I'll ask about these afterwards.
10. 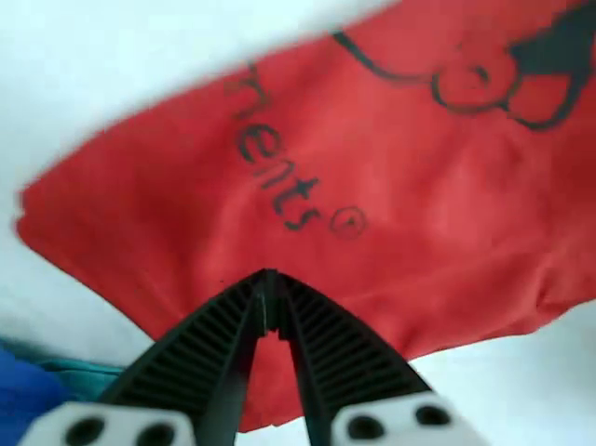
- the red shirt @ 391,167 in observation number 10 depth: 15 cm
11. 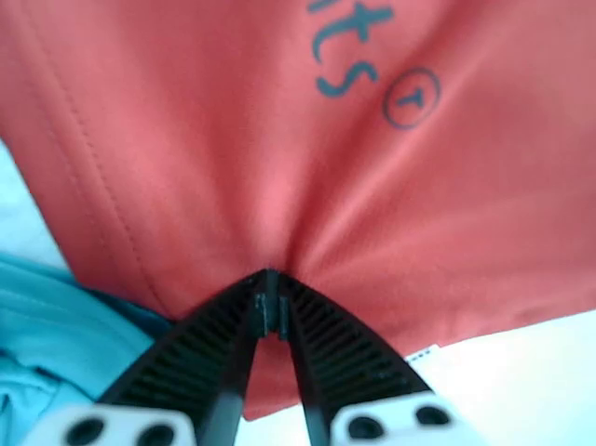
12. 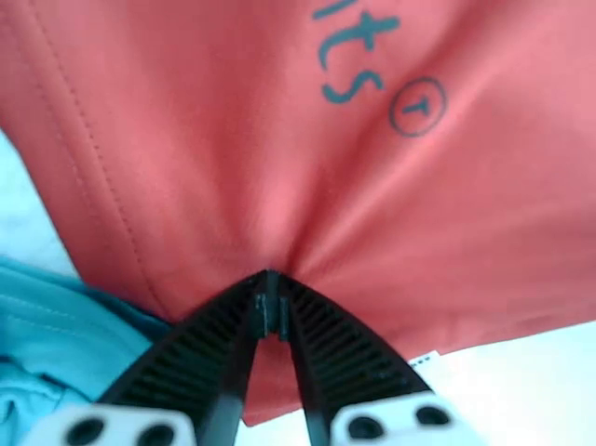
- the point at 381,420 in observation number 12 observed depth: 7 cm
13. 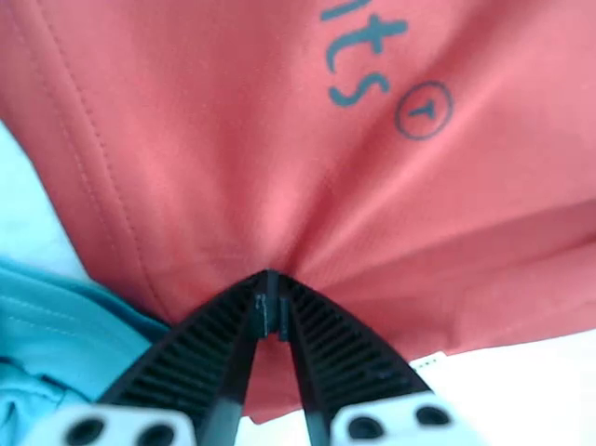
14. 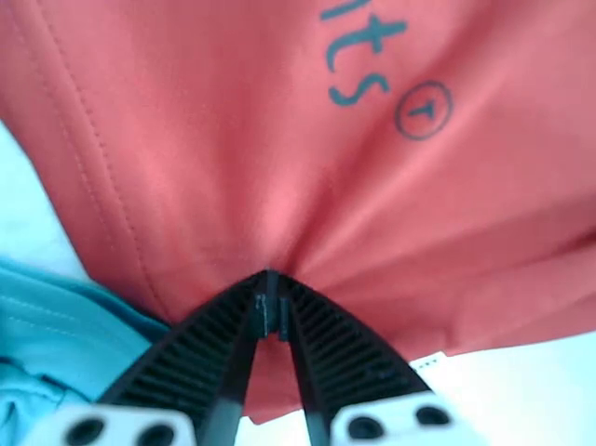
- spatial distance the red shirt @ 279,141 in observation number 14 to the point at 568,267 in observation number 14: 10 cm
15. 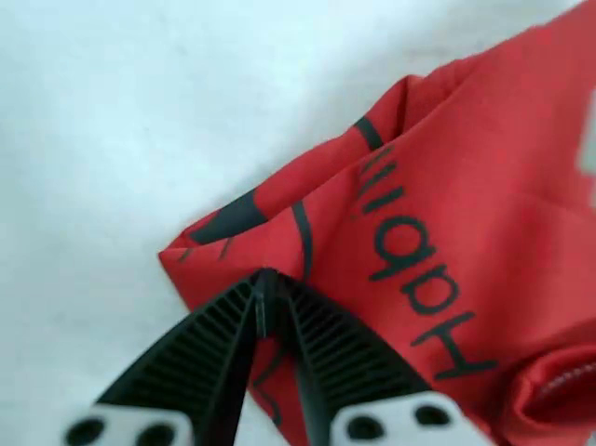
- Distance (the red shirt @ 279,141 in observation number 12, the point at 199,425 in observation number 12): 7 cm
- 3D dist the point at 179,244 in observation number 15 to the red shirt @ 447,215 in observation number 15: 9 cm
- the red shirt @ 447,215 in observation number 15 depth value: 11 cm
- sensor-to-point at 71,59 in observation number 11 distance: 10 cm
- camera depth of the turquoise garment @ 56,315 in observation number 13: 12 cm
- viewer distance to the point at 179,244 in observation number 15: 15 cm
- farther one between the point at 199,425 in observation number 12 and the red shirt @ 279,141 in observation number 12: the red shirt @ 279,141 in observation number 12
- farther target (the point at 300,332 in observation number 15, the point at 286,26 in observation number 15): the point at 286,26 in observation number 15
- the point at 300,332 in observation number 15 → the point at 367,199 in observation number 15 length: 4 cm
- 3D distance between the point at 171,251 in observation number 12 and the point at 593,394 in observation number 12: 14 cm
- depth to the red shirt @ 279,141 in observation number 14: 11 cm
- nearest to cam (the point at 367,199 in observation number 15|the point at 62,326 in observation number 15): the point at 367,199 in observation number 15
